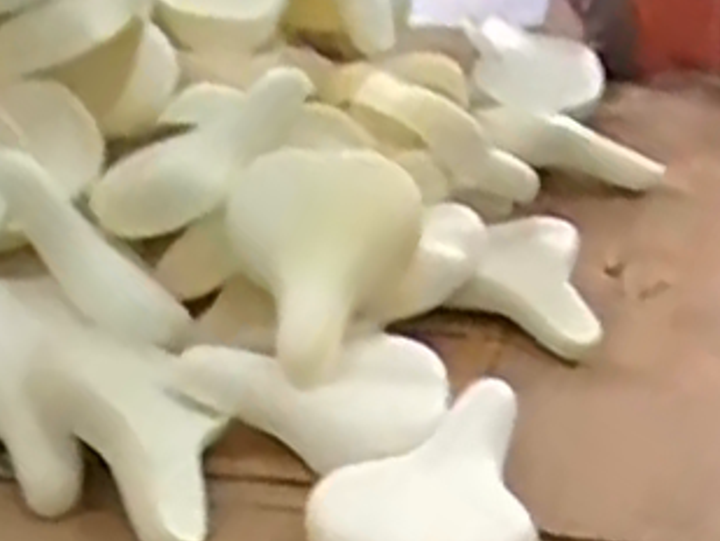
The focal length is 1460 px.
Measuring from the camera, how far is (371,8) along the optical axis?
2013mm

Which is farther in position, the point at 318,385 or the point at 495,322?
the point at 495,322

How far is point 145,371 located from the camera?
1432mm

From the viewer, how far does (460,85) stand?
1.98 m

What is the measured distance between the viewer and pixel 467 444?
1283 mm

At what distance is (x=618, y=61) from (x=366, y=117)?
3.071ft

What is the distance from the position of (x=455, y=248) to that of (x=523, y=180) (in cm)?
32.3

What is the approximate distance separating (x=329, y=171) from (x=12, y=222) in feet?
1.06

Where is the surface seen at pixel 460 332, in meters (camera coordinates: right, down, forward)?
(0.112, 0.069, 1.627)

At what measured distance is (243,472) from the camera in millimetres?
1365

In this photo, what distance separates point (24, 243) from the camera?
59.00 inches

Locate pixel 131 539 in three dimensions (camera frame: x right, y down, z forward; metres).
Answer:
(-0.199, 0.235, 1.284)

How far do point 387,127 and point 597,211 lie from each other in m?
0.31

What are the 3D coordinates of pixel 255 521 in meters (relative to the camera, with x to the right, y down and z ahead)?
(-0.094, 0.225, 1.313)

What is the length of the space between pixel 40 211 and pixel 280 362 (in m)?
0.29

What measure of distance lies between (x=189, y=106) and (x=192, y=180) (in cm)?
10.1

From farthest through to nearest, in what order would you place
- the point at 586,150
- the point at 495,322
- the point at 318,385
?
the point at 586,150, the point at 495,322, the point at 318,385

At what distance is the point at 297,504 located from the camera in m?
1.33

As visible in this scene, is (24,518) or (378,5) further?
(378,5)

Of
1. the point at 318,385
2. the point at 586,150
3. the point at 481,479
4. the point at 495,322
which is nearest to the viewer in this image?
the point at 481,479

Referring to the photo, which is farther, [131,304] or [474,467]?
[131,304]

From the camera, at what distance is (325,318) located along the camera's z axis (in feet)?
4.70

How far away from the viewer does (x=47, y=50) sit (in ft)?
5.35
